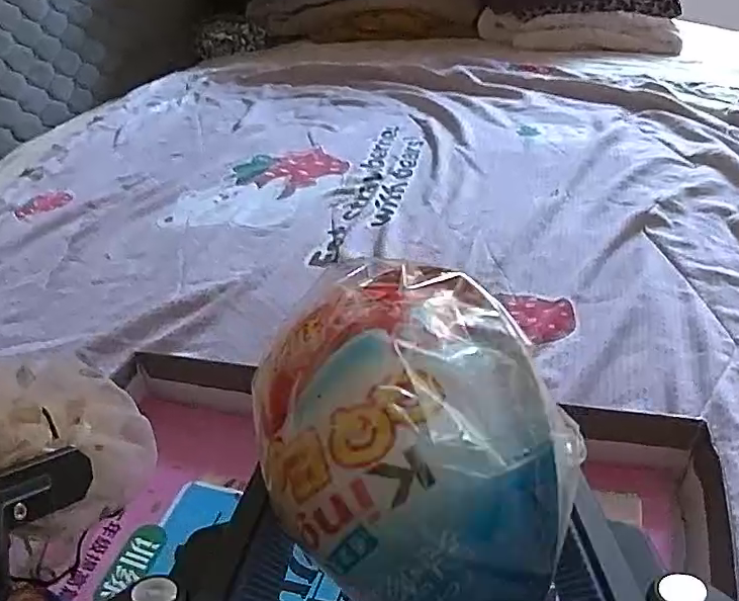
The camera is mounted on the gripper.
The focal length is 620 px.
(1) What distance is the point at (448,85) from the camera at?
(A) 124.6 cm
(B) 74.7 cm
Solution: (B) 74.7 cm
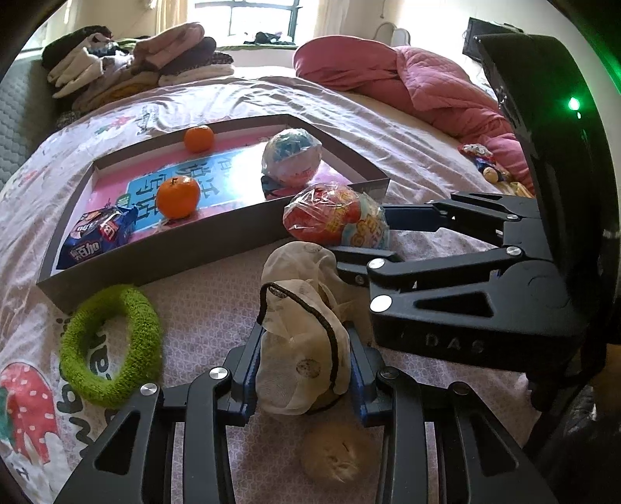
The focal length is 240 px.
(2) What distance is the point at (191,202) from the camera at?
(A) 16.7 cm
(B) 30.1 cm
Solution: (A) 16.7 cm
